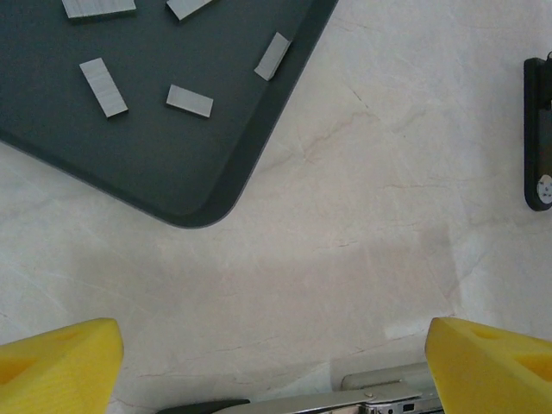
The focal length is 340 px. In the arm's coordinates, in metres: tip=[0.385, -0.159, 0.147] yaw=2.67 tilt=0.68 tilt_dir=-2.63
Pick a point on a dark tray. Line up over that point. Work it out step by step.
Dark tray: at (178, 166)
Going straight down, the gripper lands at: (190, 284)
Gap right in the image ≈ -0.009 m
Gap up in the image ≈ 0.072 m
Image right, in the arm's axes = (cos(yaw), sin(yaw)) = (cos(2.67), sin(2.67)) = (-0.891, 0.454)
Image up, in the arm's axes = (-sin(yaw), cos(yaw)) = (-0.454, -0.891)
Move = gap right * image right + gap up * image up = -0.009 * (-0.891, 0.454) + 0.072 * (-0.454, -0.891) = (-0.025, -0.068) m
New position = tip + move = (0.385, -0.159) + (-0.025, -0.068) = (0.360, -0.227) m
Distance to move = sqrt((-0.025)^2 + (-0.068)^2) = 0.072 m
Lined up before the move (within 0.02 m)? 0.072 >= 0.02, so no
